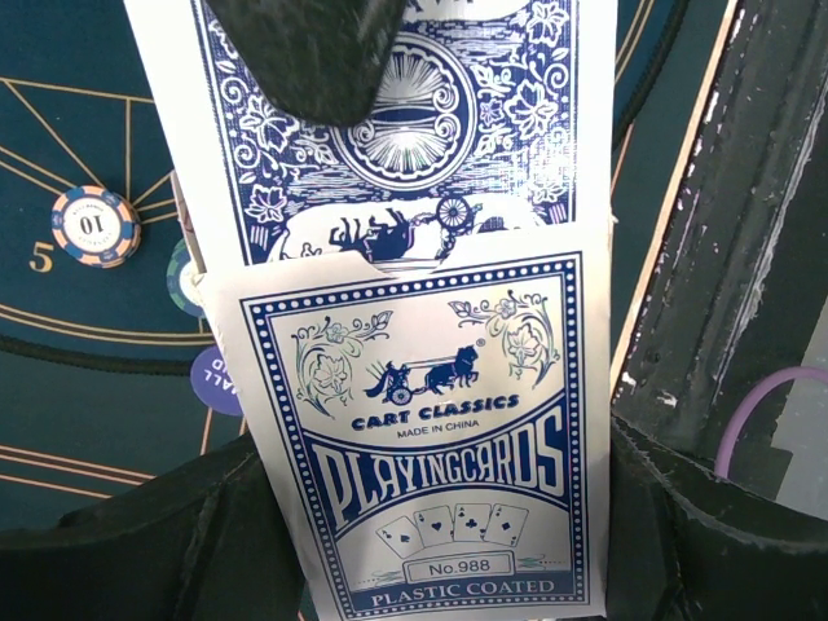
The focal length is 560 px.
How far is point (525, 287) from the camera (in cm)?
9.2
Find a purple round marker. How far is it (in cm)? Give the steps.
Position in the image: (211, 381)
Opposite edges: (199, 354), (224, 412)
Span in pixels = sqrt((224 - 199)**2 + (412 - 354)**2) = 63 px
True span ~ 3.8 cm
Distance from the camera = focal length * true span / span in pixels = 560 * 3.8 / 63 = 33.8 cm
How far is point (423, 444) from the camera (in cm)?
10.0
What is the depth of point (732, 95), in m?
0.319
